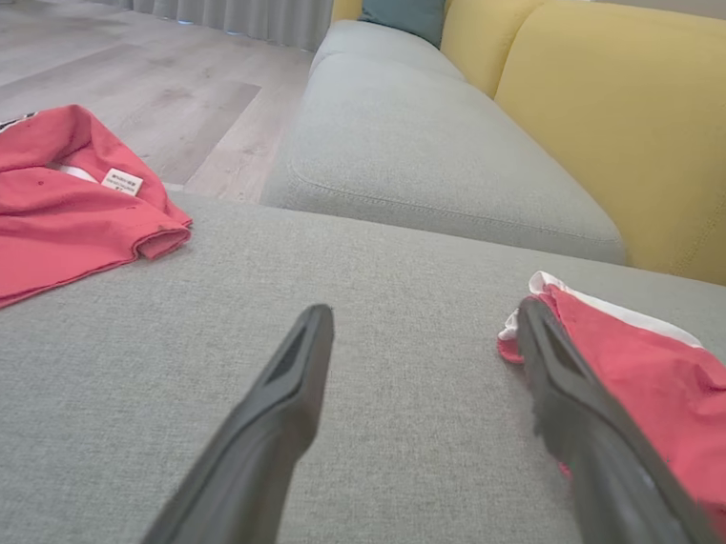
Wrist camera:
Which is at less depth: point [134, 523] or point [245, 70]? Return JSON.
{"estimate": "point [134, 523]"}
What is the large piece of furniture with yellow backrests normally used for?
Sitting or lounging
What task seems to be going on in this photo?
The gripper seems to be handling or picking up clothes on a sofa.
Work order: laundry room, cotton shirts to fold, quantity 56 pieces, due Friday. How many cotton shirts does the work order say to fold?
The work order says to fold 56 pieces.
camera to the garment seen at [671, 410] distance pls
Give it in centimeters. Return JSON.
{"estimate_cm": 23.9}
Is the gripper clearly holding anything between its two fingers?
No, nothing between the fingers
